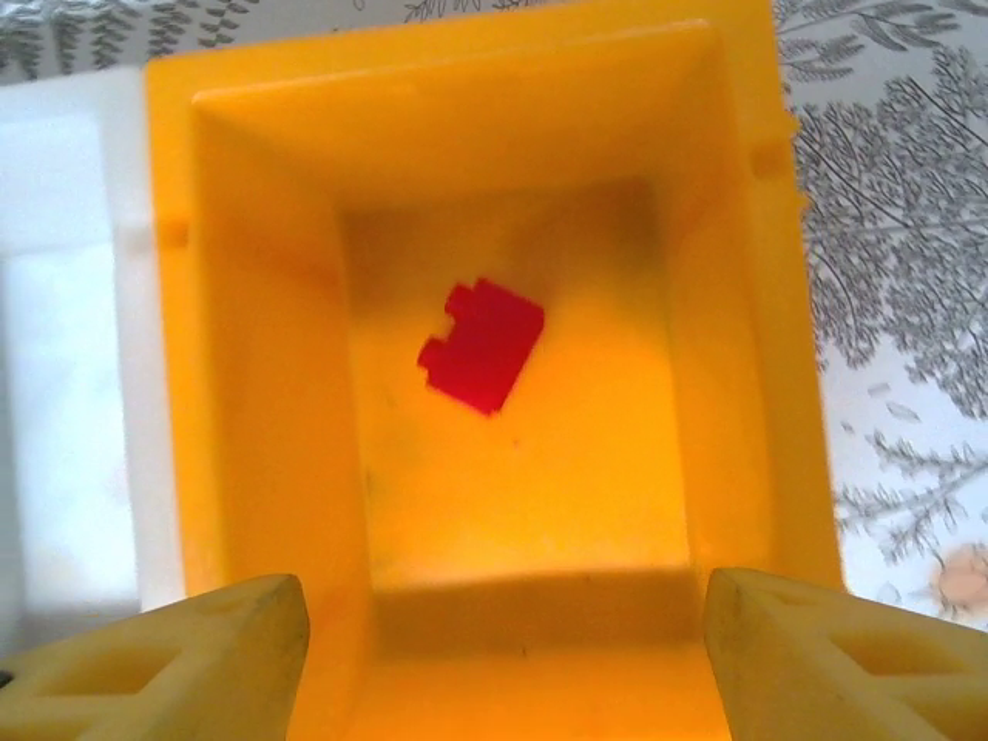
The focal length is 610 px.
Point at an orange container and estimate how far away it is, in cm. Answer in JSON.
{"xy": [502, 567], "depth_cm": 18.4}
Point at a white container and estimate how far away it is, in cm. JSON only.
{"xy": [90, 559], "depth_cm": 19.8}
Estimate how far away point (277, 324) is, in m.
0.141
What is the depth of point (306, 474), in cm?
15.1
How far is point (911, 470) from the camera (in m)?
0.177
